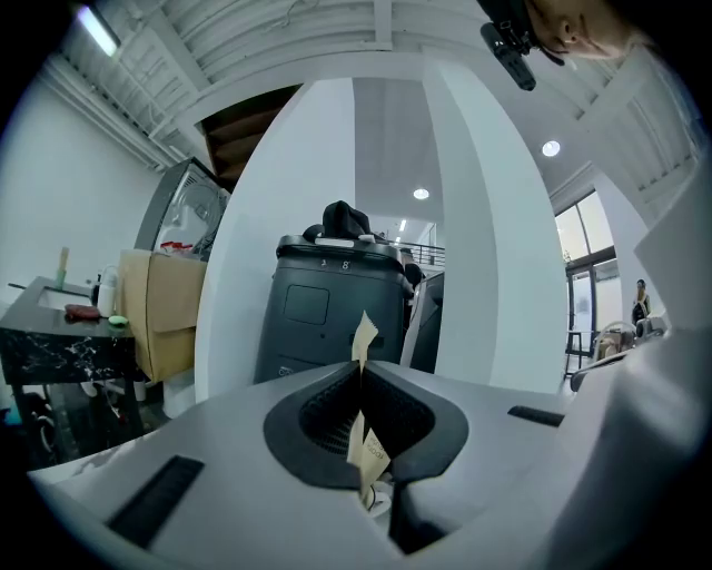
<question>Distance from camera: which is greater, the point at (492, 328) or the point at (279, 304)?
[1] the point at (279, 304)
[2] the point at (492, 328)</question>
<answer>1</answer>
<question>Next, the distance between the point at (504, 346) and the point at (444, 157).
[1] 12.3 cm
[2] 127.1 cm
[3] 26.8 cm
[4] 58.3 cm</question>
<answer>4</answer>
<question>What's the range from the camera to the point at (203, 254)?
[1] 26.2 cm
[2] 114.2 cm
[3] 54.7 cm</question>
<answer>2</answer>
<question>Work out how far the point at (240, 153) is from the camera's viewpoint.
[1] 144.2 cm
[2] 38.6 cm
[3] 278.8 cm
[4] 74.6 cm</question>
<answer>1</answer>
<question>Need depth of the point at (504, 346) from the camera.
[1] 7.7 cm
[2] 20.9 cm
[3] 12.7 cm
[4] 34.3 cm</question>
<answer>2</answer>
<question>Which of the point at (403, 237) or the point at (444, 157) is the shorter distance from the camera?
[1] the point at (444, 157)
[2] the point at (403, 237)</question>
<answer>1</answer>
